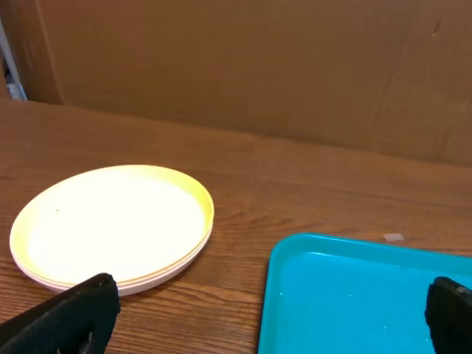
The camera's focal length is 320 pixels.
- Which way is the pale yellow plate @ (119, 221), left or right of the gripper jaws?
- Pretty sure it's left.
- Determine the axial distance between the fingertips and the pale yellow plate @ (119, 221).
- Still 8.5 in.
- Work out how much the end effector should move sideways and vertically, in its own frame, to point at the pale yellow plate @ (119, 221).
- It's 6.5 in to the left and 4.8 in down in the gripper's frame.
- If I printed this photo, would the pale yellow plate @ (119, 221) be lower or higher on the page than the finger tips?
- The pale yellow plate @ (119, 221) is higher in the photo.
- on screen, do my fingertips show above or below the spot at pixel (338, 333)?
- The fingertips appear above the spot at pixel (338, 333) in the photo.
